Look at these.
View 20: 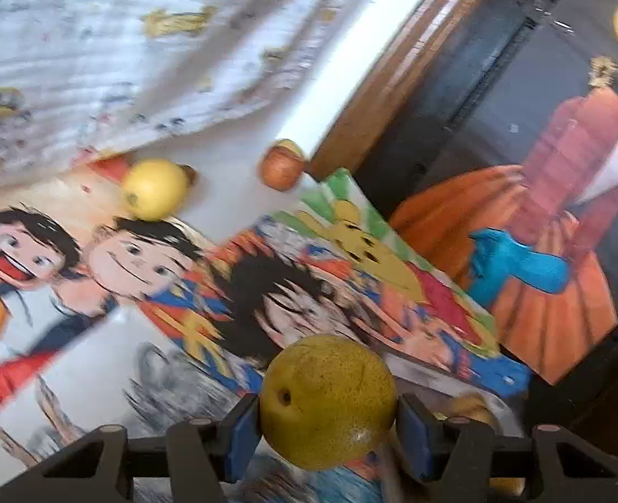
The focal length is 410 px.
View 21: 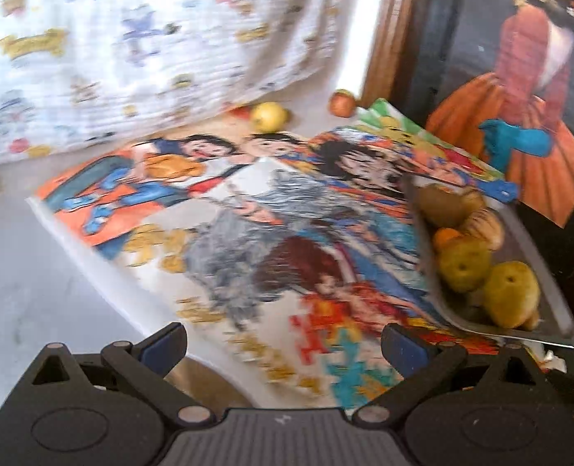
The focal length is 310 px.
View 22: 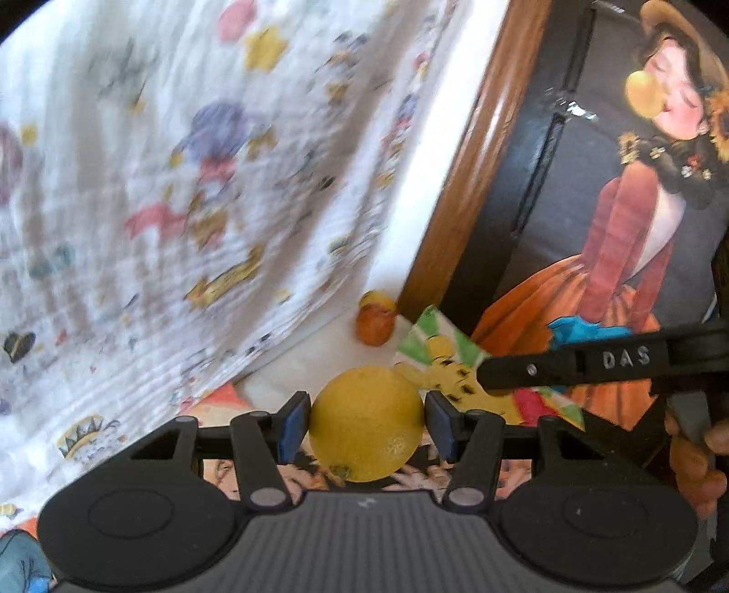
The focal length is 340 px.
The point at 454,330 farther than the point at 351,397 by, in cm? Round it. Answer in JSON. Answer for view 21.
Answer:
{"estimate_cm": 5}
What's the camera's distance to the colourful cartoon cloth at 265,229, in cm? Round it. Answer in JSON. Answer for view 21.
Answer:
{"estimate_cm": 27}
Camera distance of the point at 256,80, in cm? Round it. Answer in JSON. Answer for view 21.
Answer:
{"estimate_cm": 46}
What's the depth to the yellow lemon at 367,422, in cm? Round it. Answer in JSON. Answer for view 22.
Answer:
{"estimate_cm": 12}
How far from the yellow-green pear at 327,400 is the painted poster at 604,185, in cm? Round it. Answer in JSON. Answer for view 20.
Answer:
{"estimate_cm": 90}
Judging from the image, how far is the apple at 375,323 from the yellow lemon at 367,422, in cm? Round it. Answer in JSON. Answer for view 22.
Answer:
{"estimate_cm": 39}
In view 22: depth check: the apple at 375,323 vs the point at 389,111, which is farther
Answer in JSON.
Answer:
{"estimate": "apple at 375,323"}
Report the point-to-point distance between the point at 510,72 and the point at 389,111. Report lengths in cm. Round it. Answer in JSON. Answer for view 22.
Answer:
{"estimate_cm": 30}
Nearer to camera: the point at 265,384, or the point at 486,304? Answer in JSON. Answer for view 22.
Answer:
{"estimate": "point at 265,384"}
